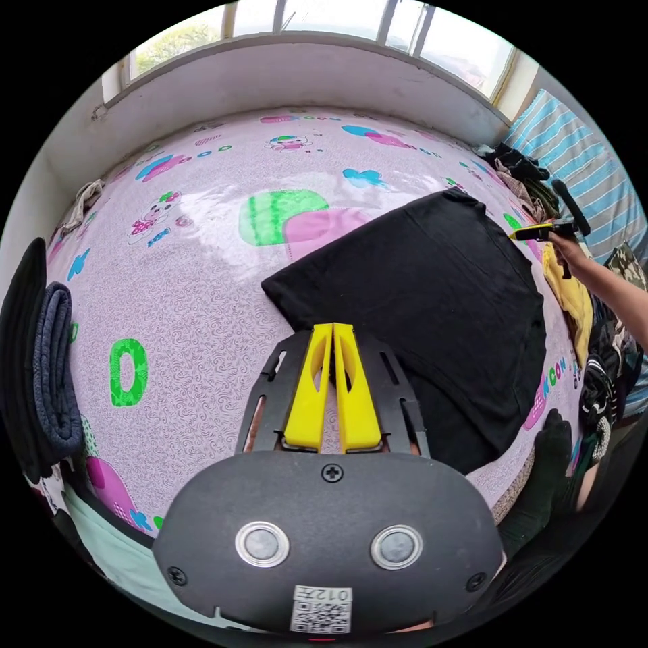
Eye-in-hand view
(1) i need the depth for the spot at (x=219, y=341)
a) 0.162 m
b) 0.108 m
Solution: a
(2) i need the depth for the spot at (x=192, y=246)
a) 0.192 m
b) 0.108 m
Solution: a
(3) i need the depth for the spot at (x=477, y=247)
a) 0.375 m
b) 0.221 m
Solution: b
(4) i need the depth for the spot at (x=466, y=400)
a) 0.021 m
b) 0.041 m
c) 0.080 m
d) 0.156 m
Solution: d
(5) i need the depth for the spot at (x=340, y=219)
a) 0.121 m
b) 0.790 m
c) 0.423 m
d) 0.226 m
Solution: d
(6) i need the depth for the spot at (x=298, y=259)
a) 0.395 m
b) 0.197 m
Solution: b
